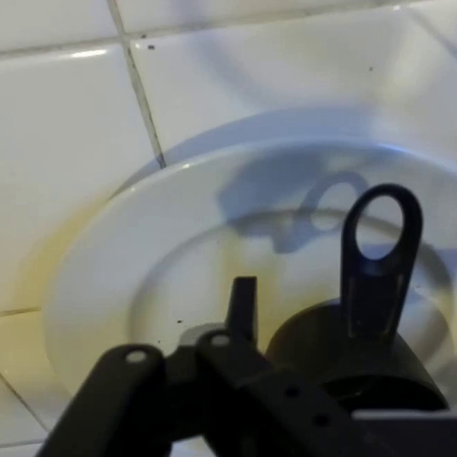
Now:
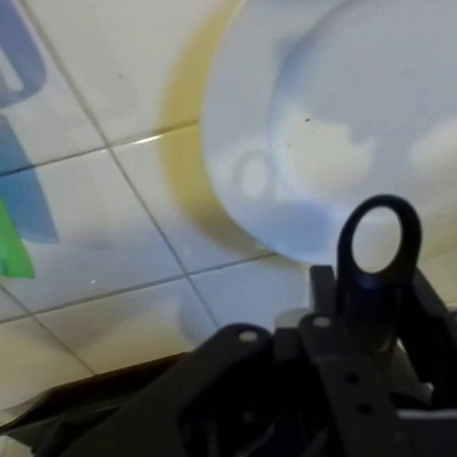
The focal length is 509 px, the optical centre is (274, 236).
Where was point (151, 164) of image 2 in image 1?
[5, 340]
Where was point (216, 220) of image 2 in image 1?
hidden
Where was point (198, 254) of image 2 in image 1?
hidden
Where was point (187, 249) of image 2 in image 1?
[52, 416]
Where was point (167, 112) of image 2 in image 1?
[21, 296]
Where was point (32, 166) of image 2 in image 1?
out of view
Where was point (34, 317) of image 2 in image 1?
out of view
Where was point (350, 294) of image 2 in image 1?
on the gripper
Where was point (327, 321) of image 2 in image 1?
on the gripper
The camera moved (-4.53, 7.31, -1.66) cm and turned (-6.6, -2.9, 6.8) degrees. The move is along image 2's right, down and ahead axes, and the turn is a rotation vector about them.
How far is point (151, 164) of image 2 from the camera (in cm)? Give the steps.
In image 1: (5, 340)
Lens distortion: small
Corrected for the turn = (5, 340) rotated by (6.6, 2.9, -6.8) degrees = (52, 307)
Shift in y = 307 - 164 = 143 px
Pixels from centre = 307 - 236 = 71 px
Depth = (focal length * move down - pixels from centre * move ahead) / shift = (509 * 7.31 - 71 * (-1.66)) / 143 = (3720.79 - (-117.86)) / 143 = 3838.65 / 143 = 26.8 cm
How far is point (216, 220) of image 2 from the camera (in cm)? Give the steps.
In image 1: hidden, so can't triangulate
Depth ~ 30.9 cm
